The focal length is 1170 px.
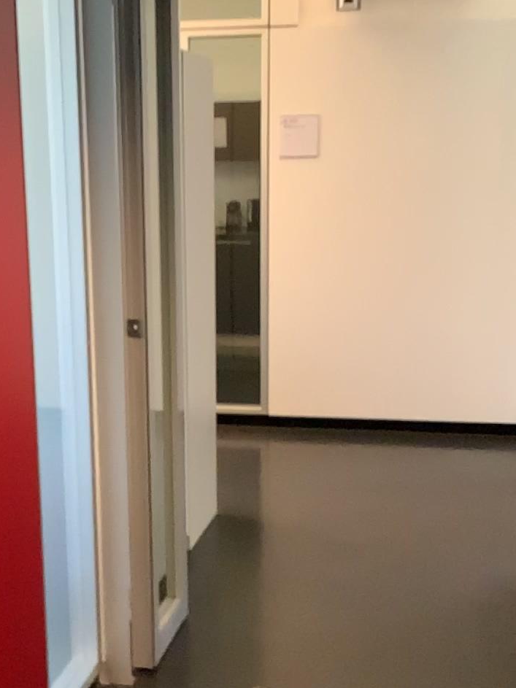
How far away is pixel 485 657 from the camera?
11.9 feet

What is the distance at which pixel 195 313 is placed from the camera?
182 inches

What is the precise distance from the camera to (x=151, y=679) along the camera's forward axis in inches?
137

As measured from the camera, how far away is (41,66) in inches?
122

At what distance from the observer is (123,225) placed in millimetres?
3282

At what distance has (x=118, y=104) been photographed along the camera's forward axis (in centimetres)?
323

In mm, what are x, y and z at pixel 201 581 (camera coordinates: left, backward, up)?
(211, -4273, -875)

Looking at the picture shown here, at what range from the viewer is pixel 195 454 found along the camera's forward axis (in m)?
4.66

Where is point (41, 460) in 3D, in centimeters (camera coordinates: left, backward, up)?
(62, -330, -33)

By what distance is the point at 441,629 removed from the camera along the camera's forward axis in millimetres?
3841

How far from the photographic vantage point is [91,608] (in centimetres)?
339
